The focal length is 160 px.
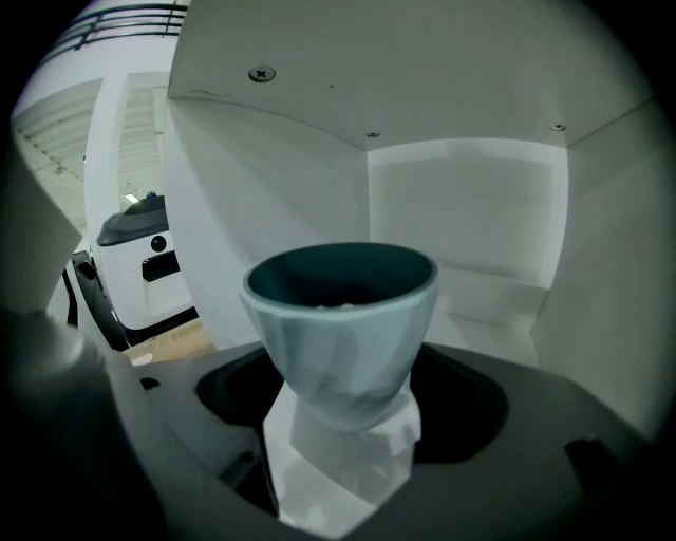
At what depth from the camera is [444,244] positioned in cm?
18.9

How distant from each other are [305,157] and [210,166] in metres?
0.08

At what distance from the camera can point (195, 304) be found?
87 millimetres

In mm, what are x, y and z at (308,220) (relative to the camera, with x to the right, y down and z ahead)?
(-28, -42, 135)

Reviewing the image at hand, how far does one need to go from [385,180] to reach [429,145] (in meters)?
0.07

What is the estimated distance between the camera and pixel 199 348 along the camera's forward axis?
26.8 cm

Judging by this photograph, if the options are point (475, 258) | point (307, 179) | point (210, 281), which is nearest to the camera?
point (210, 281)

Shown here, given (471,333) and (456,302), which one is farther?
(456,302)

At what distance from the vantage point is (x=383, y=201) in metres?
0.22

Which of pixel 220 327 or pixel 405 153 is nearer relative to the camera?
pixel 220 327

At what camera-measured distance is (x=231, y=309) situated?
10.1 centimetres

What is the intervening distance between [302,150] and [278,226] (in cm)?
6.9

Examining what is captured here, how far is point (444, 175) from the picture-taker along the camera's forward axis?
160 mm

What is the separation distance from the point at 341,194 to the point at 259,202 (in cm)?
9.2

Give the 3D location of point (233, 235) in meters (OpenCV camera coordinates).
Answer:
(-0.069, -0.021, 0.091)

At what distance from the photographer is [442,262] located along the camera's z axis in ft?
0.65

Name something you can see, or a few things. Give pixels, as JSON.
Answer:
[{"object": "white shelf", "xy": [498, 306]}, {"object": "cup", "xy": [340, 321]}]

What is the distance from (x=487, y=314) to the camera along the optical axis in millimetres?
160
